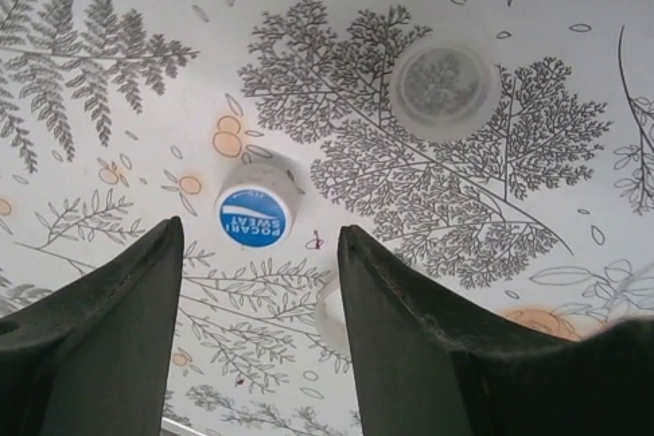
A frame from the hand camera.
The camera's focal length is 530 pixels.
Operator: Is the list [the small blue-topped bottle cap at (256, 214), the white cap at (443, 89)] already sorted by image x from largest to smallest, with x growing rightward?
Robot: no
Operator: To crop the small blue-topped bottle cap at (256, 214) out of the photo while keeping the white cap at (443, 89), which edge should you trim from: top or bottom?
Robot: bottom
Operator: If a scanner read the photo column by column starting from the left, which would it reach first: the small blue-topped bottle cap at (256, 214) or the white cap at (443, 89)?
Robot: the small blue-topped bottle cap
